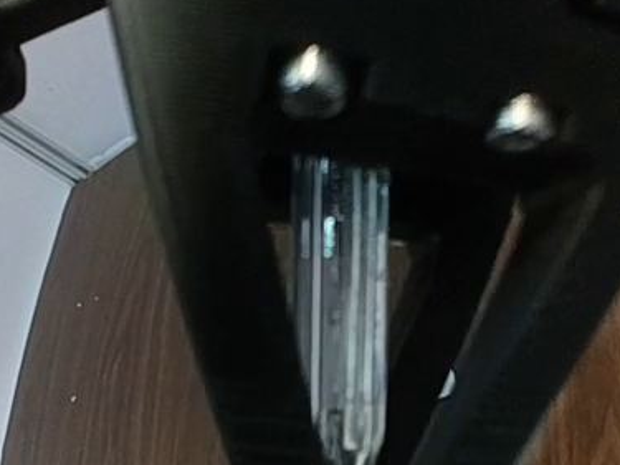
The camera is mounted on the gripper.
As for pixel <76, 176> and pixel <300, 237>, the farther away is pixel <76, 176>.
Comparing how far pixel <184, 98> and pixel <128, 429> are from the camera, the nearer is pixel <184, 98>.
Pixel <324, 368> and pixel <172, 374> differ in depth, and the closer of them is pixel <324, 368>.
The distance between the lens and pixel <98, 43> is 60.2 cm.
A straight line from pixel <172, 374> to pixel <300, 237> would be 36.0 cm long.
